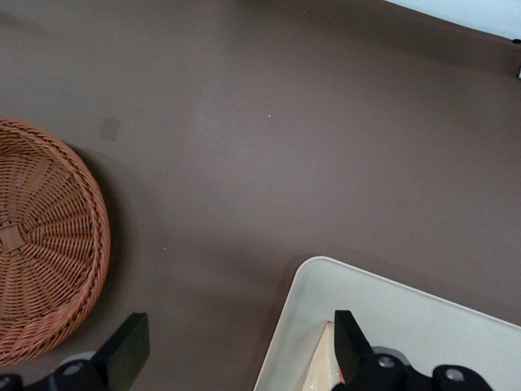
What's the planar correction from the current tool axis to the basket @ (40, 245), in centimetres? left: 27.7, down: 4.7
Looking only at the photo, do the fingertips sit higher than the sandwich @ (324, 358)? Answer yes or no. yes
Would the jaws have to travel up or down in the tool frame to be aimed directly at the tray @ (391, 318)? down
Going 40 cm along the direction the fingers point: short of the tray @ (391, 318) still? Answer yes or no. no
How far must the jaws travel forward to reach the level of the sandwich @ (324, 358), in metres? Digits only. 0.208
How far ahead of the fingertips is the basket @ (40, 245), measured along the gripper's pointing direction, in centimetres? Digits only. 24.3
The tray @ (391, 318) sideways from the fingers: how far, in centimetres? right: 17.7
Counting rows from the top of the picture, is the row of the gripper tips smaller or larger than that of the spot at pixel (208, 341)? smaller
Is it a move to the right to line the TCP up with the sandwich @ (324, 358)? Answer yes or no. yes
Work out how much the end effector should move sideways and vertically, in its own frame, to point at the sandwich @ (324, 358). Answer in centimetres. right: 9.2, down: 18.7
